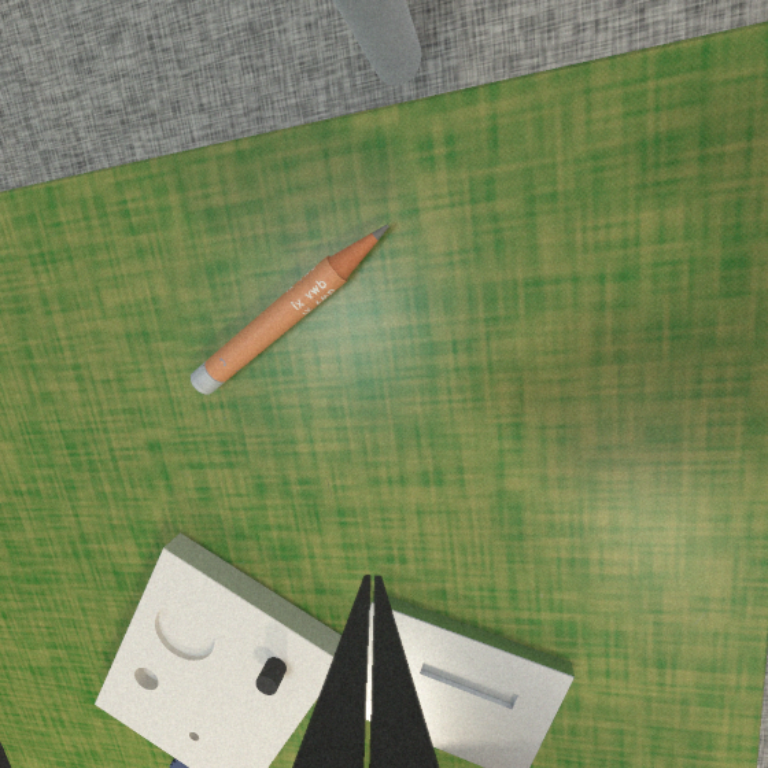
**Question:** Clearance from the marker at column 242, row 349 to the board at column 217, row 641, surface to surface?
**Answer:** 11.4 centimetres

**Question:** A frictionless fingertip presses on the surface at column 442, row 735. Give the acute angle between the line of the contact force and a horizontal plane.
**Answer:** 90°

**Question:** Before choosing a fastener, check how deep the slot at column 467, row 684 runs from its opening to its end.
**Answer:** 0.3 centimetres

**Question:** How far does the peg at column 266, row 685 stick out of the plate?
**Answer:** 1.5 centimetres

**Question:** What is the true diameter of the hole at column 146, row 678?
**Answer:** 2.1 centimetres

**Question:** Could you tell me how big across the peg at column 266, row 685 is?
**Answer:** 1.5 centimetres

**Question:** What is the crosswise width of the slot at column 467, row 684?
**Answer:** 1.3 centimetres

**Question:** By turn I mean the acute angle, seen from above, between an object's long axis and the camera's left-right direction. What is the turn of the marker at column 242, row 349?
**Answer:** 38°

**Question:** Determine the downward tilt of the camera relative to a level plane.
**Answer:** 70°

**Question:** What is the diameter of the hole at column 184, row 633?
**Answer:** 4.7 centimetres

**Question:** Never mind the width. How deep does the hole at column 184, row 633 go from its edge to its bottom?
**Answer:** 0.4 centimetres

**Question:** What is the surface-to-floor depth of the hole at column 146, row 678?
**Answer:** 0.9 centimetres

